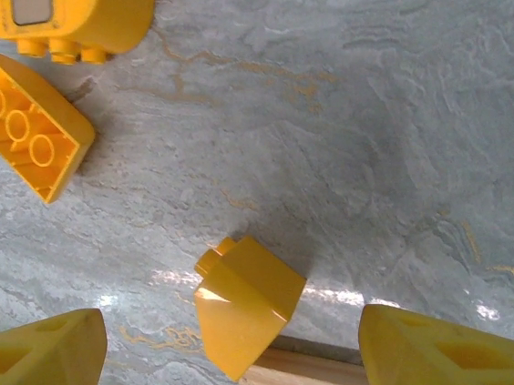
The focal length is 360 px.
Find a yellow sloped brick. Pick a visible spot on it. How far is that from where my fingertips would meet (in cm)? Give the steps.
Where the fingertips would meet: pixel (233, 324), depth ≈ 9.3 cm
Yellow sloped brick: pixel (246, 308), depth ≈ 10.8 cm
Forward = object depth - fingertip depth = 10.8 - 9.3 = 1.5 cm
Right of the fingertips ≈ 0.4 cm
Down from the fingertips ≈ 0.1 cm
Straight-line distance = √(forward² + right² + down²) = √(1.5² + 0.4² + 0.1²) = 1.6 cm
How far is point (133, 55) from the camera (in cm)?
14.7
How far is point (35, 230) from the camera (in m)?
0.18
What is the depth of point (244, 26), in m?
0.13
